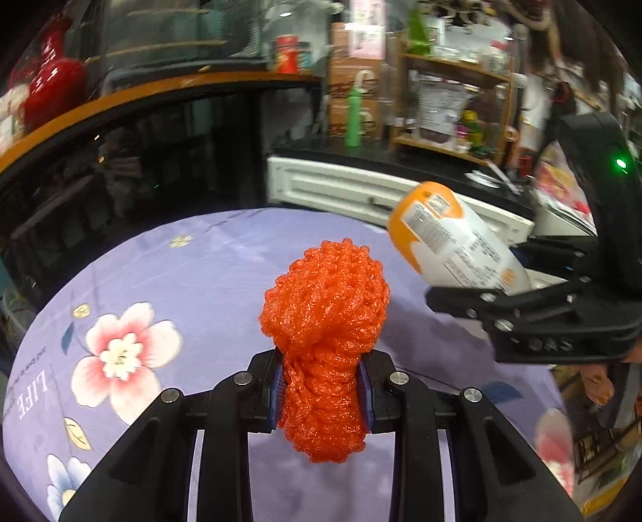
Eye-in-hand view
Q1. what depth is pixel (x=344, y=177) at
A1. Approx. 0.635m

Q2. Between pixel (x=299, y=366) and pixel (x=286, y=467), what's closest to the camera?
A2. Pixel (x=299, y=366)

Q3. depth from camera for pixel (x=399, y=349)
A3. Approx. 0.216m

